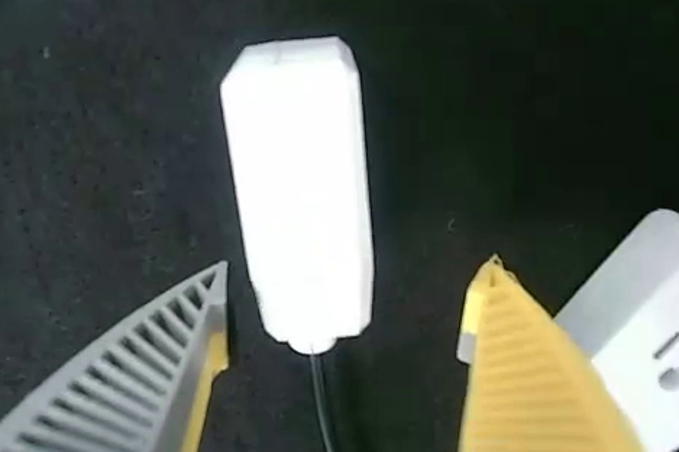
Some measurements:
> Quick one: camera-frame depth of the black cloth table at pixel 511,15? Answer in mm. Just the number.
123
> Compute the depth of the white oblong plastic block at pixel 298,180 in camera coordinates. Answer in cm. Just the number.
10.3
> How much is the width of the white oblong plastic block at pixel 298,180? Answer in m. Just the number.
0.021
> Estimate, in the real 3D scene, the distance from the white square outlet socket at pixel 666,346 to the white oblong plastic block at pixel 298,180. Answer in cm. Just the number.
8.2
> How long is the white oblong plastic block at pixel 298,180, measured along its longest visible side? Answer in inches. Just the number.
2.1
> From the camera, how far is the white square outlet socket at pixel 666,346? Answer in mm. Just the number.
127
